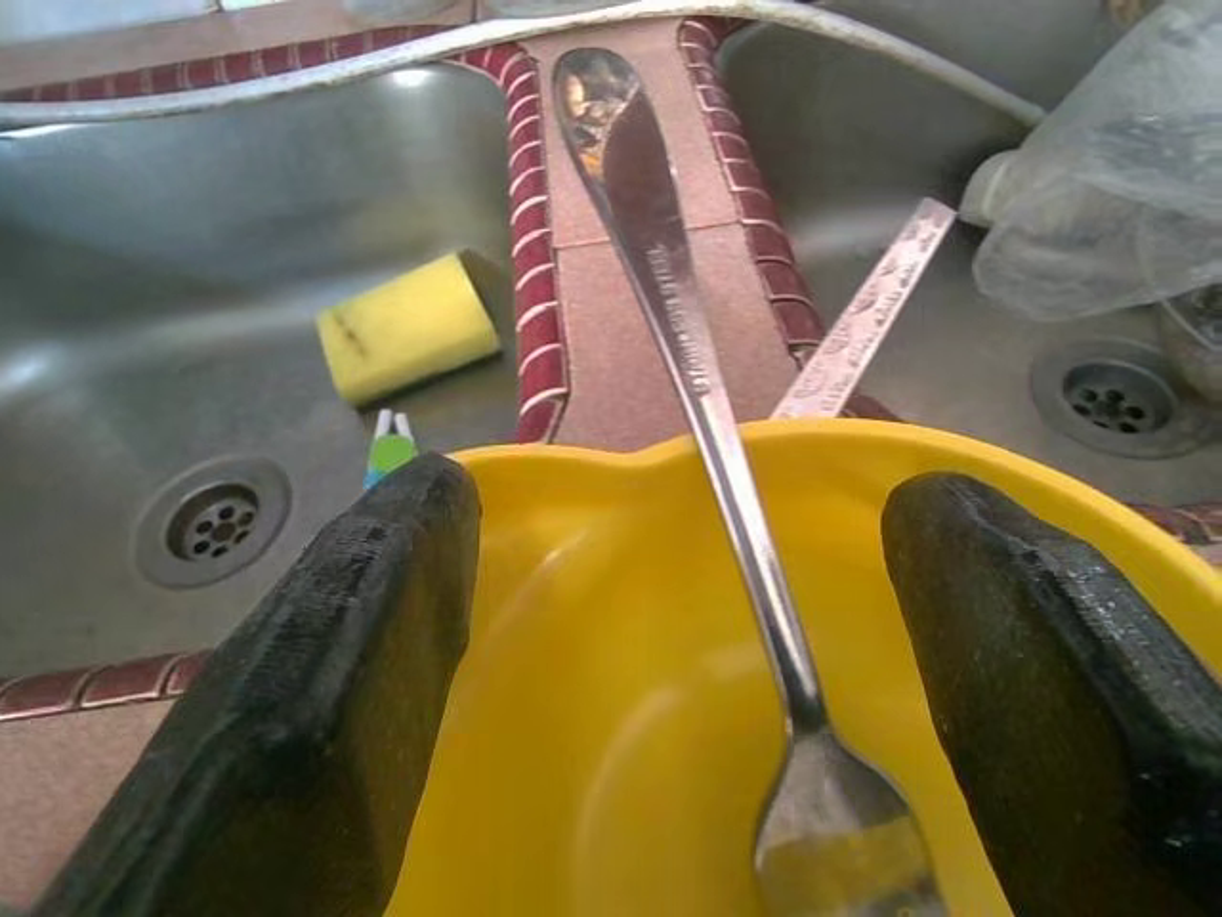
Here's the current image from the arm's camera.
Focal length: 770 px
<question>farther from camera: the bowl seen at 608,744 or the sponge seen at 422,325?</question>
<answer>The sponge.</answer>
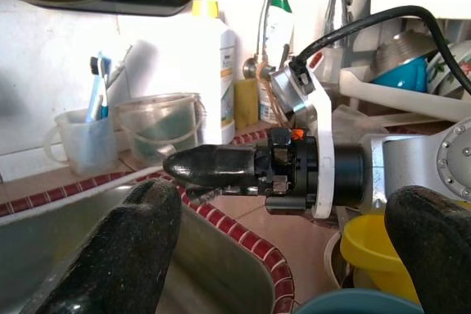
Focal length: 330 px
<question>farther from camera: the bowl seen at 409,45 or the cup seen at 88,142?</question>
<answer>The bowl.</answer>
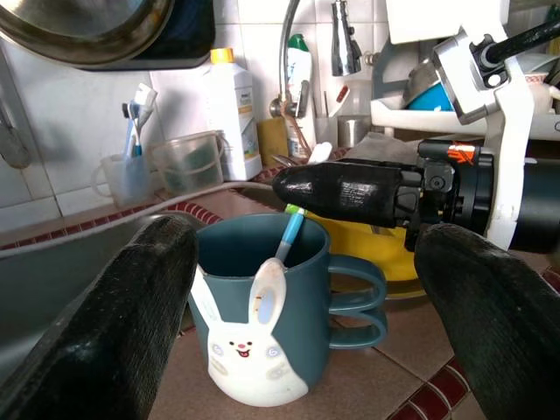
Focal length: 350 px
<question>farther from camera: the cup seen at 127,175 or the mug seen at 261,310?</question>
<answer>The cup.</answer>
